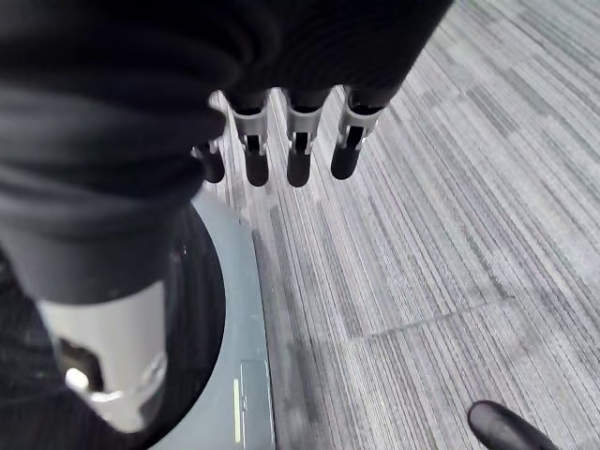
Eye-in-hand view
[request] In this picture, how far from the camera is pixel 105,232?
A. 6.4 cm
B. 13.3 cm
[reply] A.
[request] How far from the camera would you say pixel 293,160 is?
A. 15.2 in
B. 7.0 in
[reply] B.
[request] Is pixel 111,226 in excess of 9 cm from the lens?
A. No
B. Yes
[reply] A.
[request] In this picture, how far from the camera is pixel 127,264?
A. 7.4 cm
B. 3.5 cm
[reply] A.
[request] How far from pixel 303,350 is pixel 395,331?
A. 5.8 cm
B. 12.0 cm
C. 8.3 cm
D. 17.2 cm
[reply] D.
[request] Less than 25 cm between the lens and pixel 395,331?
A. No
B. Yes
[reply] A.
